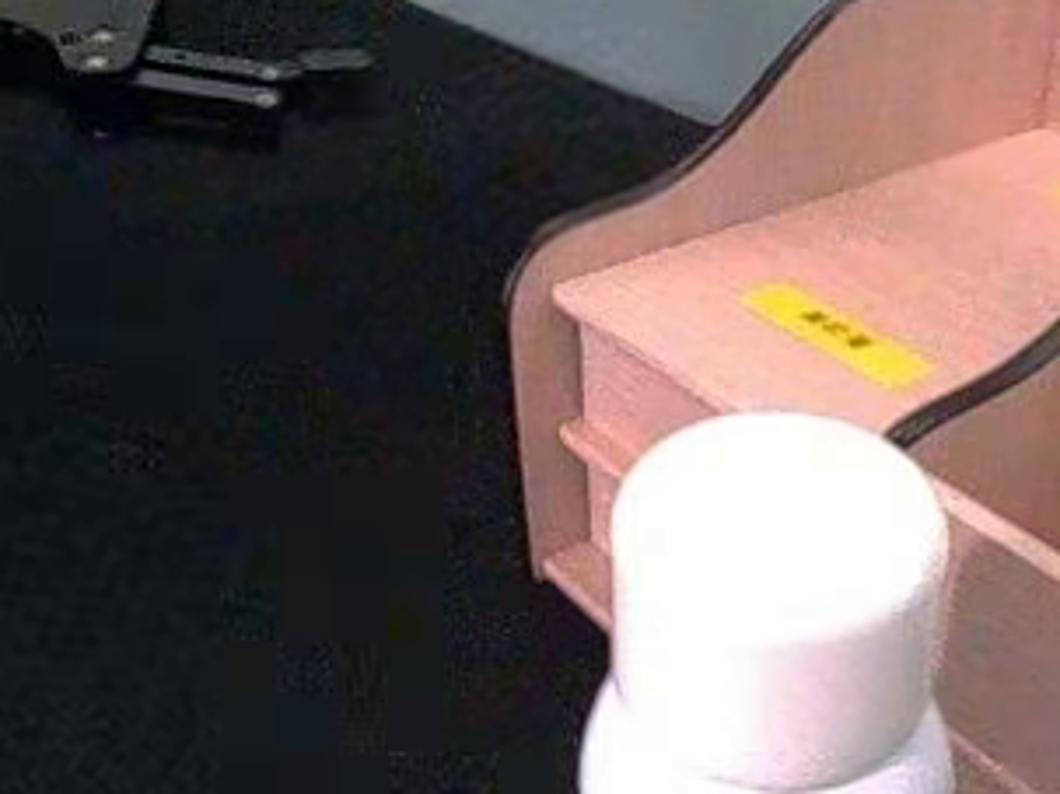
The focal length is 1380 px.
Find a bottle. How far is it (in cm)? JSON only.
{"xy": [764, 746], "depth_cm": 13.7}
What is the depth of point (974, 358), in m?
0.290
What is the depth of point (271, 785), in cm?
30.0
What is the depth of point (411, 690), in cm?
32.5
